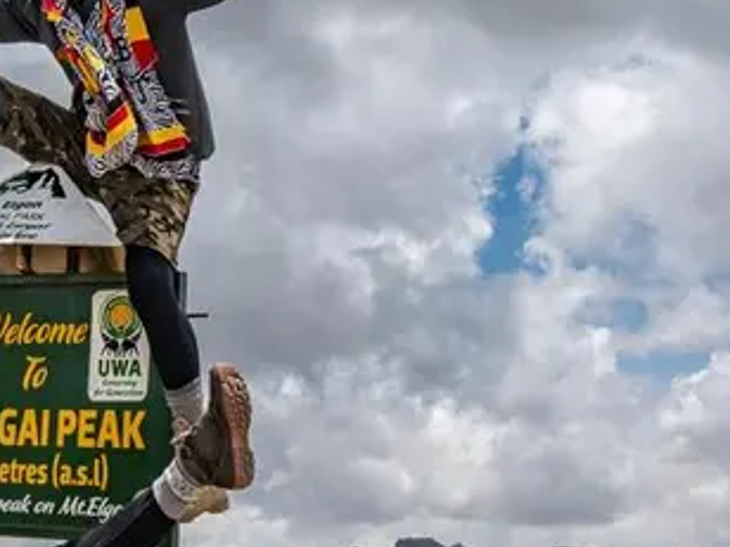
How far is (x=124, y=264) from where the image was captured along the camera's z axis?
8.49 m

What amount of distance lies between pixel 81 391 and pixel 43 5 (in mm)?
2534

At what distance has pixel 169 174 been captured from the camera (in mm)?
7879

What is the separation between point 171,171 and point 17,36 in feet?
5.14

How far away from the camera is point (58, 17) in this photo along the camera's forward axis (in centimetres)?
794

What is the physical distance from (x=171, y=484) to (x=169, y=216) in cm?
220

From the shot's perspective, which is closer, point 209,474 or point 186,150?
point 209,474

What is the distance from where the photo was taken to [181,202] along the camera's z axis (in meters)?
7.96

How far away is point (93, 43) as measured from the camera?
7.81 m

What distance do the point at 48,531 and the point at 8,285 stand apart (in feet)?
5.63

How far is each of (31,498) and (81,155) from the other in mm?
2340

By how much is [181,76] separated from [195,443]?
8.94 ft

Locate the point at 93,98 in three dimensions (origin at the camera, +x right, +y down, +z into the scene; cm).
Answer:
(-161, -104, 786)

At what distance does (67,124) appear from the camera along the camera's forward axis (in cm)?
869

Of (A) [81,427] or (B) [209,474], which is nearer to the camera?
(B) [209,474]

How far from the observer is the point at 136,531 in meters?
6.17

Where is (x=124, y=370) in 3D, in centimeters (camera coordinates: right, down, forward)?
(-159, 64, 867)

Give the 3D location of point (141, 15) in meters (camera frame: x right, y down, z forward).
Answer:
(-1.32, -1.51, 7.80)

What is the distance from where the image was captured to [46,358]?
29.3ft

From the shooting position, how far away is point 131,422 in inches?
340
